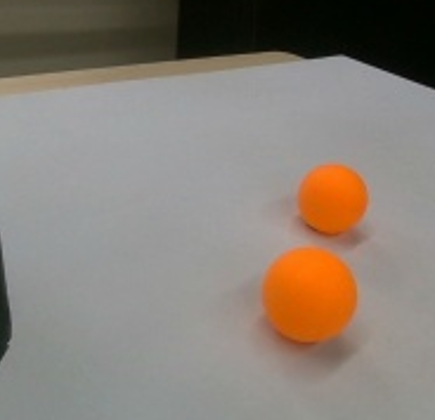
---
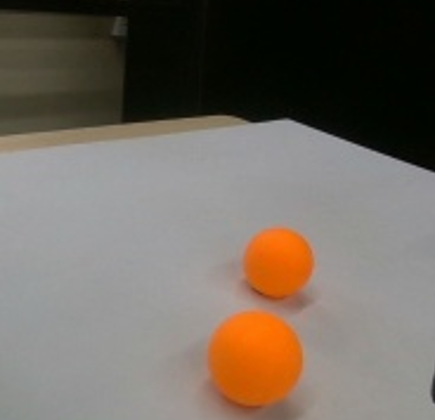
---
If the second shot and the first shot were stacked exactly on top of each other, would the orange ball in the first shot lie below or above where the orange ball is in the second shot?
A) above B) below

A)

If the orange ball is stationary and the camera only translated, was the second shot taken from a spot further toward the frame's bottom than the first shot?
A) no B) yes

A)

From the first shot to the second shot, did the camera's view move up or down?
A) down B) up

B)

